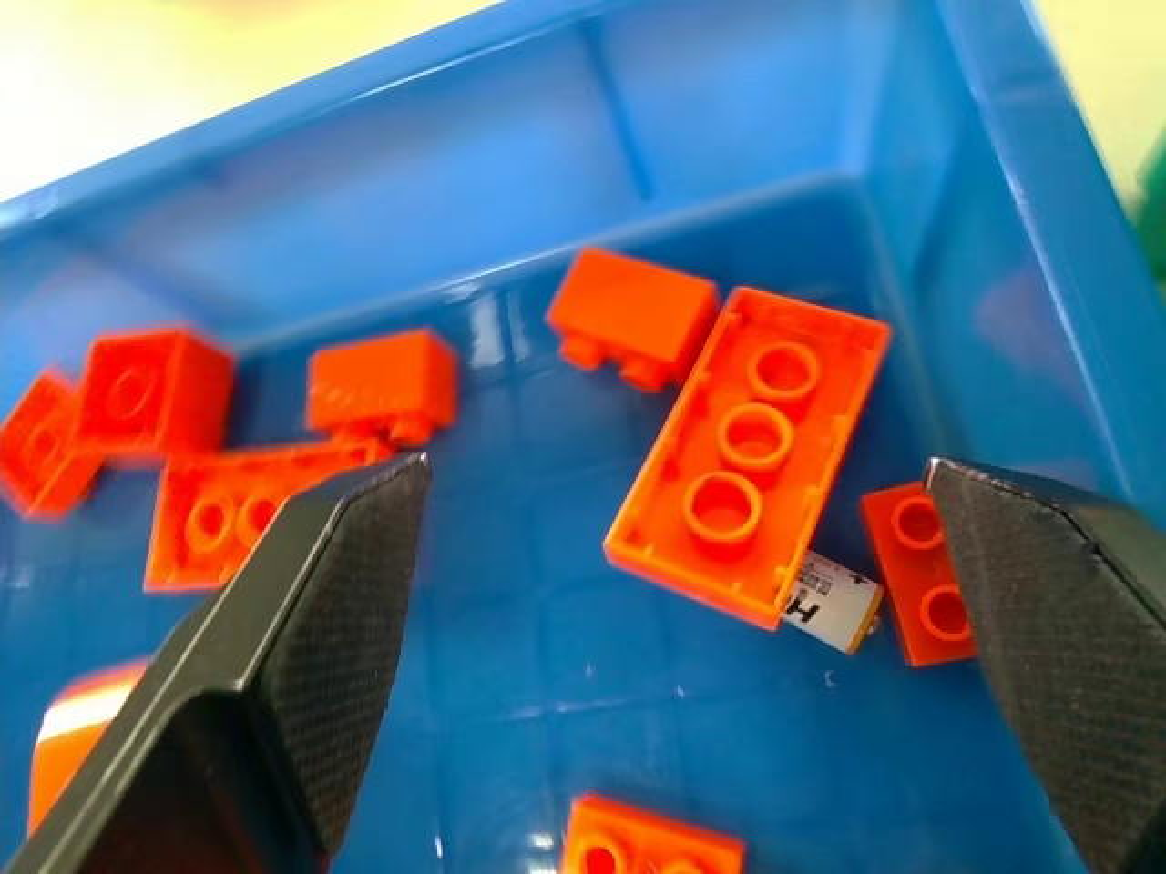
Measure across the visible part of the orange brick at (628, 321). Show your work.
Physical size: about 2.2 cm
Endpoints: (615, 361), (648, 264)
Size in the image = sqrt((648 - 615)^2 + (361 - 264)^2) = 102 px
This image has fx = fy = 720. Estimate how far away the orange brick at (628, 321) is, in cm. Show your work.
Distance = focal length * physical size / size in the image = 720 * 2.2 / 102 = 15.5 cm
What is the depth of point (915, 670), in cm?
12.9
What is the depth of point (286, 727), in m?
0.061
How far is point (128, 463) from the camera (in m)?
0.191
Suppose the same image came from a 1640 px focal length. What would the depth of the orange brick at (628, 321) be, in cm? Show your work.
Distance = focal length * physical size / size in the image = 1640 * 2.2 / 102 = 35.4 cm
